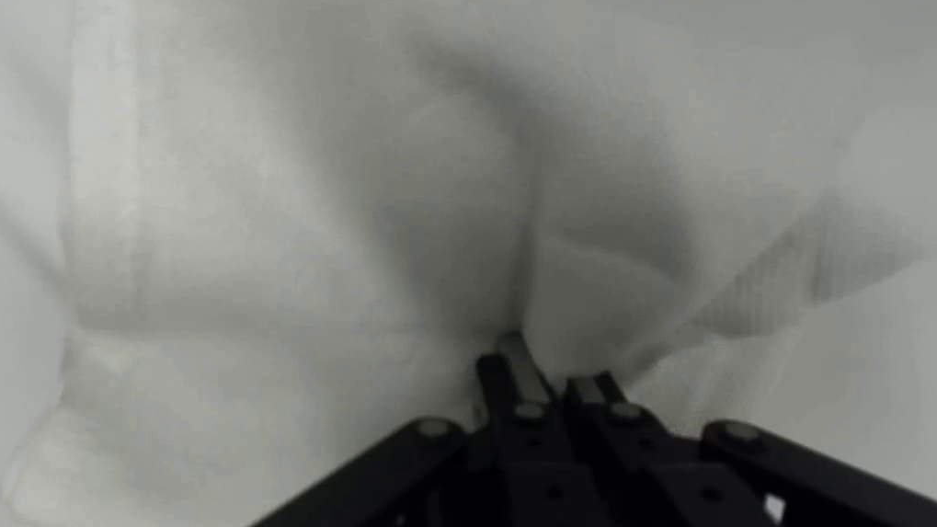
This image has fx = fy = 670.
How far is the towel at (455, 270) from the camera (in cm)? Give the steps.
Physical size ≈ 20.5 cm
Edges: (69, 270), (901, 270)
Size in the image = 901 - 69 = 832 px
Depth = focal length * physical size / size in the image = 670 * 20.5 / 832 = 16.5 cm
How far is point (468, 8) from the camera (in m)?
0.139
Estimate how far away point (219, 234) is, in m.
0.164
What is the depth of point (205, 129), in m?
0.156
